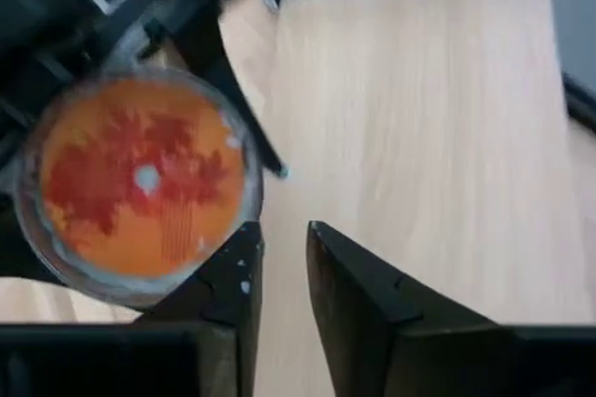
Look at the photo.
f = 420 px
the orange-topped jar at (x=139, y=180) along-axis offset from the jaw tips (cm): 4.0
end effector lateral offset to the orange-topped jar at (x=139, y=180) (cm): left: 4.6
